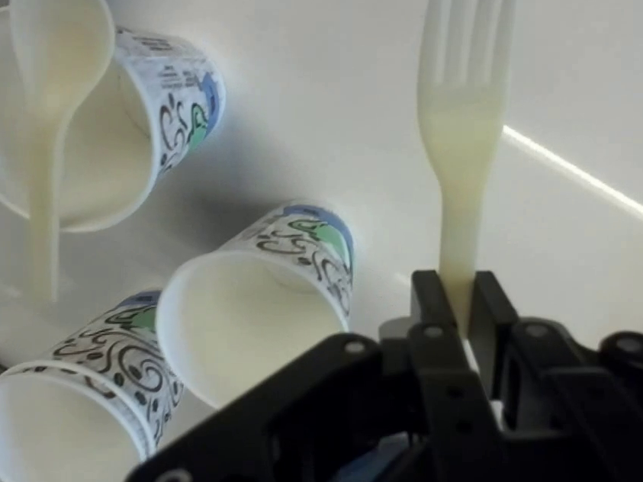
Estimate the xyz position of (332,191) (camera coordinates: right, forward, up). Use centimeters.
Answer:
(0.7, 33.6, 3.0)

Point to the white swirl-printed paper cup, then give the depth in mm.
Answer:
(112, 139), 313 mm

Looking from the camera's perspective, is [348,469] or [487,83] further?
[487,83]

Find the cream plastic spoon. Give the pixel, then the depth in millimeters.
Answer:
(49, 113), 213 millimeters

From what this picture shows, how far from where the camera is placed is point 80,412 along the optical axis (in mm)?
318

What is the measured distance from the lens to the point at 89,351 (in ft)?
0.935

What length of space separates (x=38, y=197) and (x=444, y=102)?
0.171 metres

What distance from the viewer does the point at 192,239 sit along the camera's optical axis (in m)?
0.366

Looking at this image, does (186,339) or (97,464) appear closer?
(186,339)

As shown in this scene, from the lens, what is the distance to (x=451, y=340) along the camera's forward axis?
12.2 centimetres

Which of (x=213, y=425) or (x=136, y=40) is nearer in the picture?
(x=213, y=425)

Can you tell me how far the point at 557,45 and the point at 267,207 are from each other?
18.6cm

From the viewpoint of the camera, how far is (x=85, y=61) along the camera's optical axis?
20.7 centimetres

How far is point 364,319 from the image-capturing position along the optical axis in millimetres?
364

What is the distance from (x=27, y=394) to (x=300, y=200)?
0.579 ft

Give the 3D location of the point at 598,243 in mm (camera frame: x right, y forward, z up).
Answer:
(159, 313, -2)

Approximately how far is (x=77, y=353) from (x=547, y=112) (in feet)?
0.888

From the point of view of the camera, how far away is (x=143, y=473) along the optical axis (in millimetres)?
87

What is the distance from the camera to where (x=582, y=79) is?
28.4cm
